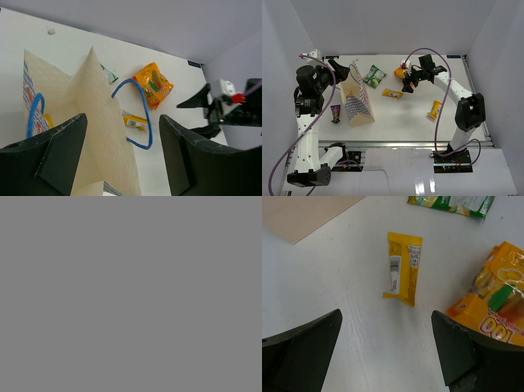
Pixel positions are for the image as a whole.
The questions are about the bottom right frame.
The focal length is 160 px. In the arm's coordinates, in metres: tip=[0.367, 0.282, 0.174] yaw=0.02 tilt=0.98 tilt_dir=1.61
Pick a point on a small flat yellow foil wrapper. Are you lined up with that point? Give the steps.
Small flat yellow foil wrapper: at (403, 268)
Where the gripper would land if lowered straight down: (391, 312)
Error right in the picture ~ 0.022 m
Error up in the picture ~ 0.077 m
Picture right, in the arm's axes = (cos(yaw), sin(yaw)) = (cos(0.02), sin(0.02)) = (1.000, 0.020)
Picture up, in the arm's axes = (-sin(yaw), cos(yaw)) = (-0.020, 1.000)
Move = error right * picture right + error up * picture up = 0.022 * (1.000, 0.020) + 0.077 * (-0.020, 1.000) = (0.020, 0.077) m
Goal = tip + move = (0.367, 0.282) + (0.020, 0.077) = (0.387, 0.359) m
Length of the move = sqrt(0.020**2 + 0.077**2) = 0.080 m
Lined up (within 0.02 m)? 0.080 >= 0.02, so no
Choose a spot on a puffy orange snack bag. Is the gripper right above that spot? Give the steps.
Puffy orange snack bag: at (491, 306)
Where the gripper would land if lowered straight down: (391, 312)
Error right in the picture ~ 0.149 m
Error up in the picture ~ 0.011 m
Picture right, in the arm's axes = (cos(yaw), sin(yaw)) = (cos(0.02), sin(0.02)) = (1.000, 0.020)
Picture up, in the arm's axes = (-sin(yaw), cos(yaw)) = (-0.020, 1.000)
Move = error right * picture right + error up * picture up = 0.149 * (1.000, 0.020) + 0.011 * (-0.020, 1.000) = (0.149, 0.014) m
Goal = tip + move = (0.367, 0.282) + (0.149, 0.014) = (0.516, 0.296) m
Length of the move = sqrt(0.149**2 + 0.014**2) = 0.150 m
Lined up (within 0.02 m)? 0.150 >= 0.02, so no
